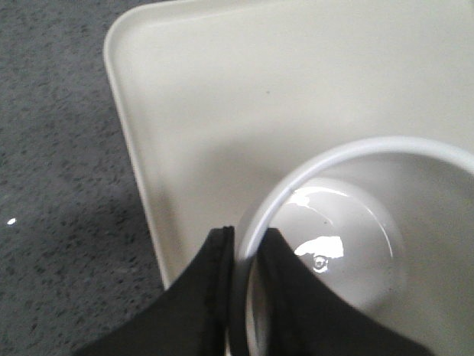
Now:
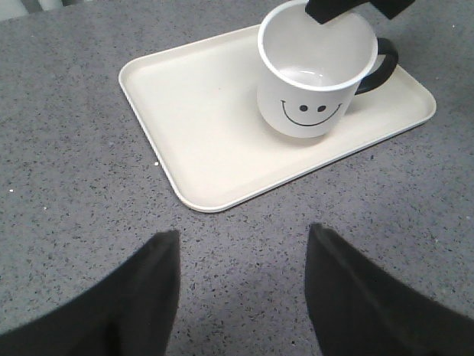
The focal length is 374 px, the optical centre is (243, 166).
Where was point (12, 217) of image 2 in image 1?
out of view
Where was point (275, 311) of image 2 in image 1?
out of view
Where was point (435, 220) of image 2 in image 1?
out of view
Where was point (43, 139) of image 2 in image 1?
out of view
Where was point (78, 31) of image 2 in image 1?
out of view
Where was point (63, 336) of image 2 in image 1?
on the gripper
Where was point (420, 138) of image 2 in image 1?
out of view
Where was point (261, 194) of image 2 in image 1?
hidden
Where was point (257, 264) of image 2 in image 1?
out of view
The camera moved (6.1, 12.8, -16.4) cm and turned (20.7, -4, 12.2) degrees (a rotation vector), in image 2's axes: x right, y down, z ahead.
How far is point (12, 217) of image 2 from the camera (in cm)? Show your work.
In image 1: out of view, so can't triangulate
Estimated depth: about 31.9 cm
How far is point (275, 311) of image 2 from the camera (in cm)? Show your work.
In image 1: out of view, so can't triangulate
Estimated depth: about 28.5 cm
